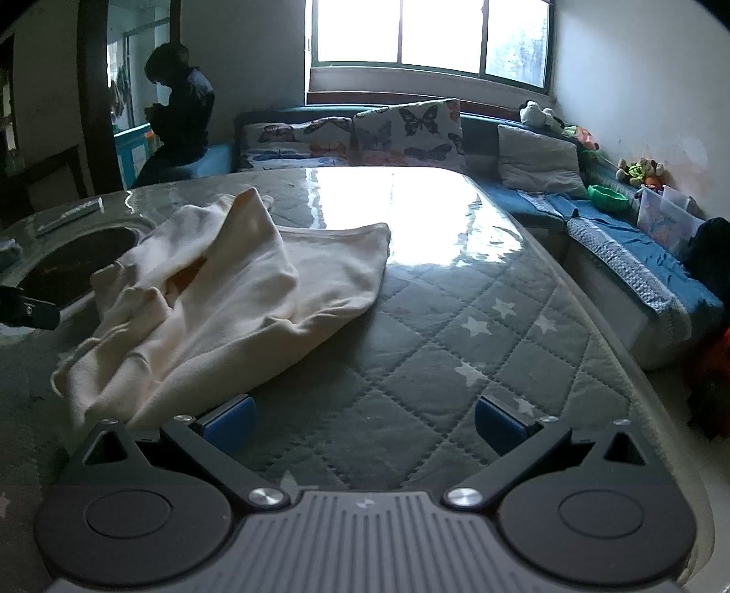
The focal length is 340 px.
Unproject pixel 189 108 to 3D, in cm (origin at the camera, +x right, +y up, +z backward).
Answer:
(-71.9, 84.5, -104.1)

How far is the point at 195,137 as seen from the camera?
1.15 m

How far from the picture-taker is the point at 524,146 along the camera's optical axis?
1710 mm

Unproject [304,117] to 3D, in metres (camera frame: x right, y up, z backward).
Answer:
(-0.354, 1.132, -1.657)

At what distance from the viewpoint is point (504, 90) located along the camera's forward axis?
218.4cm

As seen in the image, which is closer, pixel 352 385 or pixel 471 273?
pixel 352 385

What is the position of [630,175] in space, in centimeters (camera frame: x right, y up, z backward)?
(161.5, 86.5, -146.3)

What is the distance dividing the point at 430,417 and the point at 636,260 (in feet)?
4.71

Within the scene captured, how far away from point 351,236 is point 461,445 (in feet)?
0.77

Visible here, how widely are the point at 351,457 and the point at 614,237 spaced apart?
1628mm

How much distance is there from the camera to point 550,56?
199.1cm

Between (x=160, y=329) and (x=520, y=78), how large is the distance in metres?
3.27

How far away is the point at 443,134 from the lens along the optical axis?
1664mm

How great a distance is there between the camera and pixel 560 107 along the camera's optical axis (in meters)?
2.13

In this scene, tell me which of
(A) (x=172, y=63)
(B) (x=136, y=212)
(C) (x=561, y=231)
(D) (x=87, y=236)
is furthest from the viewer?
(C) (x=561, y=231)

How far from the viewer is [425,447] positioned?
16.4cm

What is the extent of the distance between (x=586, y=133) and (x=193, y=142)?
8.243ft

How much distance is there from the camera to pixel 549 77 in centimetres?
213.6

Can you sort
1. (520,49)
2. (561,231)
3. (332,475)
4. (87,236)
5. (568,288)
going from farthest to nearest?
(520,49) → (561,231) → (87,236) → (568,288) → (332,475)

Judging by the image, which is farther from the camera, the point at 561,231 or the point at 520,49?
the point at 520,49

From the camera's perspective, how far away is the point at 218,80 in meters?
1.51

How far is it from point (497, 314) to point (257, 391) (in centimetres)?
18.5

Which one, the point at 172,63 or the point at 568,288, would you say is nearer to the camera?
the point at 568,288
